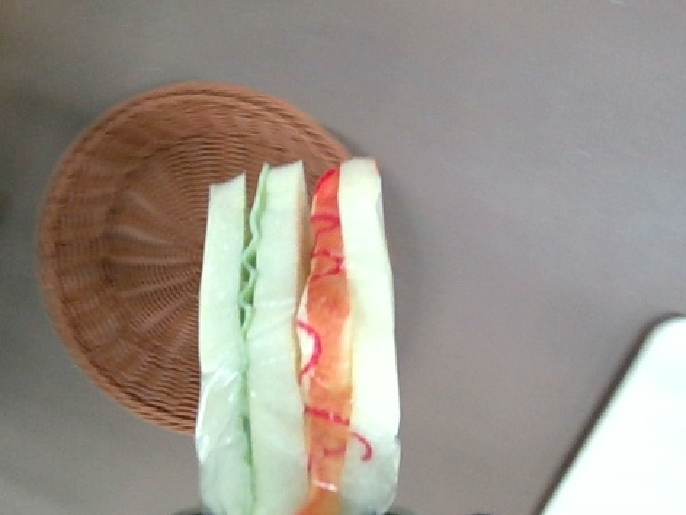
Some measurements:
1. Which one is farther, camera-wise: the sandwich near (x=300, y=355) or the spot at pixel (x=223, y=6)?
The spot at pixel (x=223, y=6)
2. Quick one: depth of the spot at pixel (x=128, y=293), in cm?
51.8 centimeters
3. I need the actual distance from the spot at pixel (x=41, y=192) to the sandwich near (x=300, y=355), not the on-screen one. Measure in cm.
48.6 centimeters
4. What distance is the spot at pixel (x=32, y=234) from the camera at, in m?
0.534 meters
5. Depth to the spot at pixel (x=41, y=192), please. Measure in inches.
20.7 inches
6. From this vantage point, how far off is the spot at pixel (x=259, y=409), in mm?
123 millimeters
